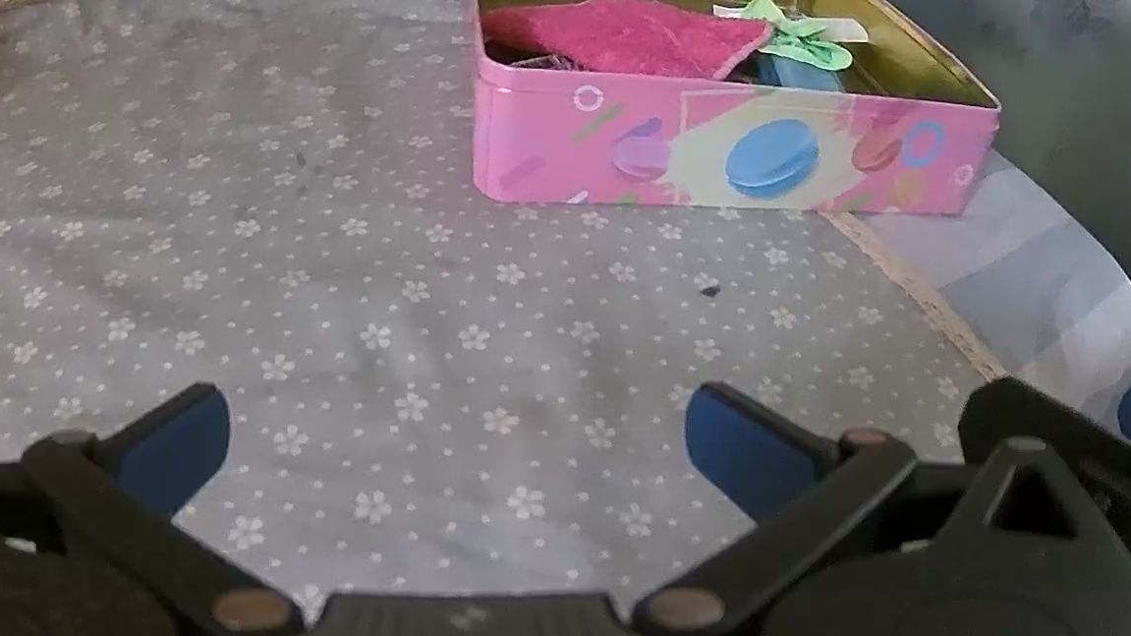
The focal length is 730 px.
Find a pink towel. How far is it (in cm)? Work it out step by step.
Location: (609, 33)
Edges: (483, 27), (761, 44)
Apparent size = √((761 − 483)² + (44 − 27)²) = 279 px
True size ≈ 17.3 cm
Distance = focal length × true size / apparent size = 730 × 17.3 / 279 = 45.3 cm
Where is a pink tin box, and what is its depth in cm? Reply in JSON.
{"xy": [904, 136], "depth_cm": 31.9}
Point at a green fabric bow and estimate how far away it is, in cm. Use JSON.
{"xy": [795, 38], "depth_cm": 42.7}
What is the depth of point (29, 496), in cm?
7.7
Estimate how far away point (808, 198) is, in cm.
34.2
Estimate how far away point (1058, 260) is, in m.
0.330
